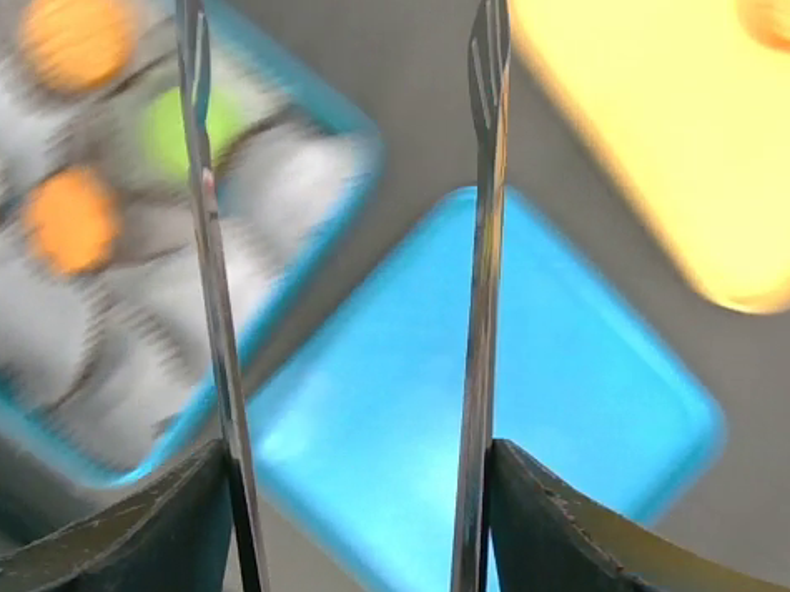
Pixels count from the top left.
[request] If you index the photo as a matrix with rows counted from the top, does the orange cookie at (69, 213) sit in an earlier row than the green round cookie at (162, 122)?
[reply] no
[request] If this photo were turned upside down, which would then appear higher in it: the green round cookie at (162, 122) or the orange cookie at (69, 213)?
[reply] the orange cookie
[request] Would the right arm have the shorter reach to the green round cookie at (162, 122), if arms stood at the photo's left and right edges?
[reply] no
